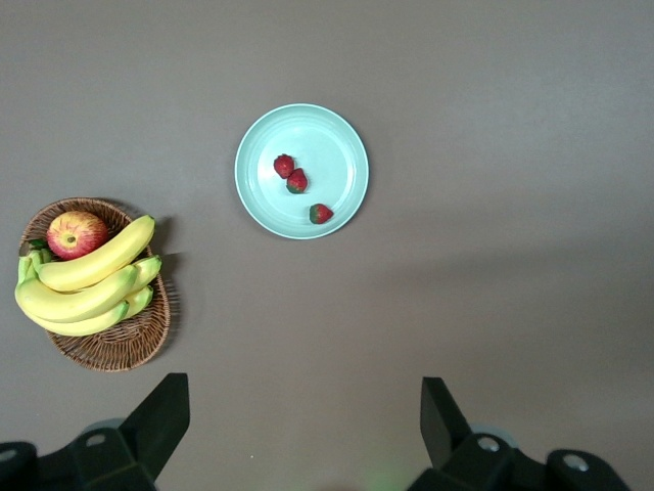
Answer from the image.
[request] In a straight line, how far is the red strawberry @ (321, 214) from the fingertips? Answer in a sentence.
[reply] I'd put it at 445 mm.
